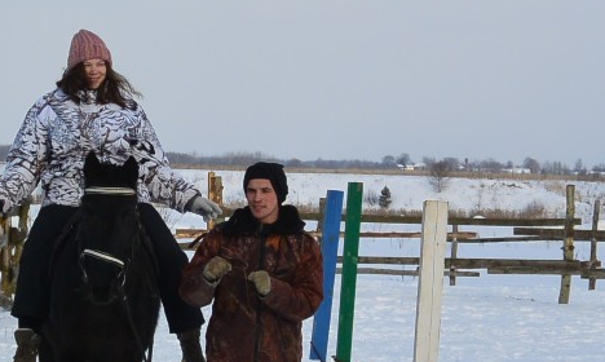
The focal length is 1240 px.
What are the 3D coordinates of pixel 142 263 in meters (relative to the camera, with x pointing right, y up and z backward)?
(-0.75, -0.39, -5.81)

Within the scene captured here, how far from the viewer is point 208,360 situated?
5.74 meters

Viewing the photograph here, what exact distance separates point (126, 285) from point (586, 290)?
21453 mm

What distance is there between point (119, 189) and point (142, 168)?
829 millimetres

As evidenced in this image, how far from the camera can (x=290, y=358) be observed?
5.65 m

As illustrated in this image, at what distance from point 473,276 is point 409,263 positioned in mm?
1773

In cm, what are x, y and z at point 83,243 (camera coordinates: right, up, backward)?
(-95, -27, -529)

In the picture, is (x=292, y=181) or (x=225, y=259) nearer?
(x=225, y=259)

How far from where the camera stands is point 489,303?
20878mm

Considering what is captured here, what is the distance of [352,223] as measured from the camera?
9867mm

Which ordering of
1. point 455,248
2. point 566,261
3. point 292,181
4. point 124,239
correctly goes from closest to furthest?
point 124,239 → point 566,261 → point 455,248 → point 292,181

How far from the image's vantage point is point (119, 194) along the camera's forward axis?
210 inches

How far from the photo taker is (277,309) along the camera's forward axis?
5511 mm

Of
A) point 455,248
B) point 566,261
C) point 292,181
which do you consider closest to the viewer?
point 566,261

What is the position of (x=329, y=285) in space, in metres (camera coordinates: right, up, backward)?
(0.21, -0.85, -10.18)

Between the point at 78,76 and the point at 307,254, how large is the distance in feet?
4.89

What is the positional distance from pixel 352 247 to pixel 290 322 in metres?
3.88

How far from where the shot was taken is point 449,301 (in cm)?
2068

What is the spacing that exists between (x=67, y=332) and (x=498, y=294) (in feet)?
59.4

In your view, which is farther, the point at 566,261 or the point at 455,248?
the point at 455,248

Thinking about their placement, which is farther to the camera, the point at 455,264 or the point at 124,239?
the point at 455,264

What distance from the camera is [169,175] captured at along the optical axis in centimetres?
615

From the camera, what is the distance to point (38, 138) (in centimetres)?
606
